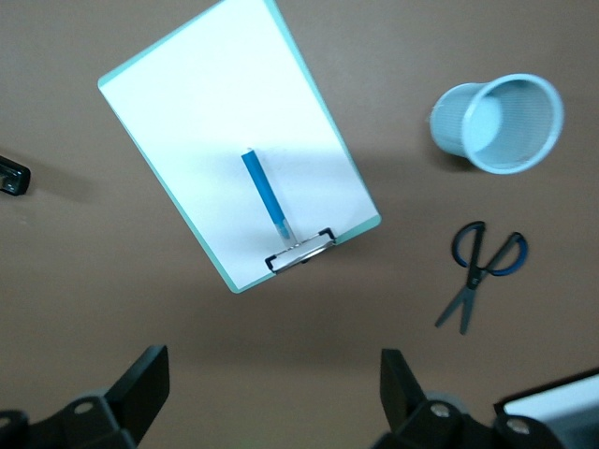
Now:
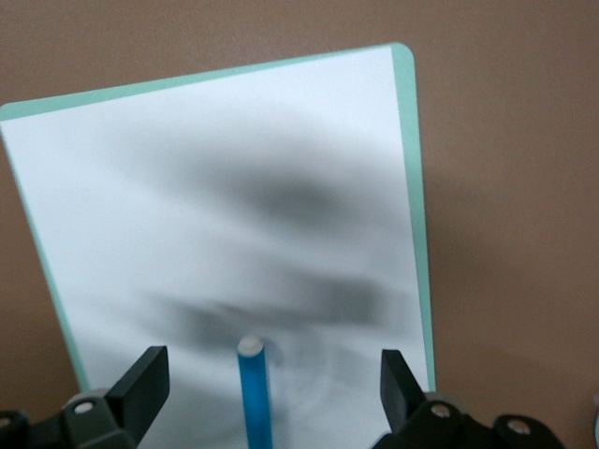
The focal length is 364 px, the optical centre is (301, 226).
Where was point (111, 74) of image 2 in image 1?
[139, 46]
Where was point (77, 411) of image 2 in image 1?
on the gripper
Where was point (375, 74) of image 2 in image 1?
out of view
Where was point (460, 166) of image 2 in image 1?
[307, 26]
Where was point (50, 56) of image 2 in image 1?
[111, 48]
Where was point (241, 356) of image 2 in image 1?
[243, 156]
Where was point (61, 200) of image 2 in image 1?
[138, 115]
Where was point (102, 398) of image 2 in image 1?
on the gripper
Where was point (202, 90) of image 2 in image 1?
[180, 37]
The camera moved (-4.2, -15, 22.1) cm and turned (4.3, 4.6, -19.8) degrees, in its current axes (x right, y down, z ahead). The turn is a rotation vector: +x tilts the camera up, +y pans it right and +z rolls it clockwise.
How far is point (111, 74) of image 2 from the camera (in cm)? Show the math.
Same point in image 1: (139, 46)
Lens distortion: small
Without the rotation = (139, 46) rotated by (-4.3, -4.6, 19.8) degrees = (177, 25)
Disparity in x = 177 - 111 = 66 px
Pixels from centre = 177 - 301 = -124 px
Depth = (focal length · move right - pixels from centre · move ahead) / disparity = (364 · (-4.2) - (-124) · 22.1) / 66 = (-1528.8 - (-2740.4)) / 66 = 1211.6 / 66 = 18.4 cm
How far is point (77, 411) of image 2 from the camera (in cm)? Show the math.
Same point in image 1: it moves with the camera, so can't triangulate
Estimated depth ≈ 10.2 cm
